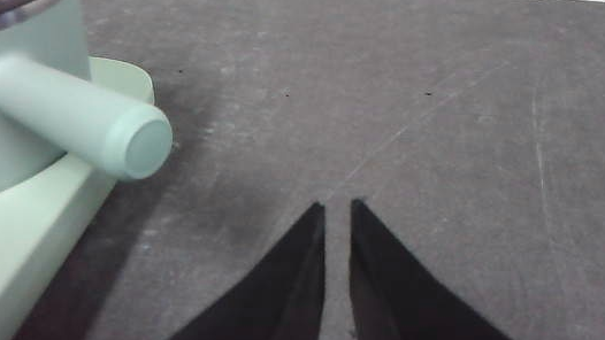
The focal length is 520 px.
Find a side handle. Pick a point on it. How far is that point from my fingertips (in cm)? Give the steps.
Where the fingertips would meet: pixel (339, 219), depth ≈ 12.3 cm
Side handle: pixel (75, 120), depth ≈ 20.4 cm
Forward = object depth − fingertip depth = 20.4 − 12.3 = 8.1 cm
Right of the fingertips ≈ -10.3 cm
Down from the fingertips ≈ -2.0 cm
Straight-line distance = √(forward² + right² + down²) = √(8.1² + (-10.3)² + (-2.0)²) = 13.3 cm
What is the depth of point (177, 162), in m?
0.363
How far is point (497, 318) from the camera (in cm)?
27.5
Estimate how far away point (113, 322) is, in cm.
25.6
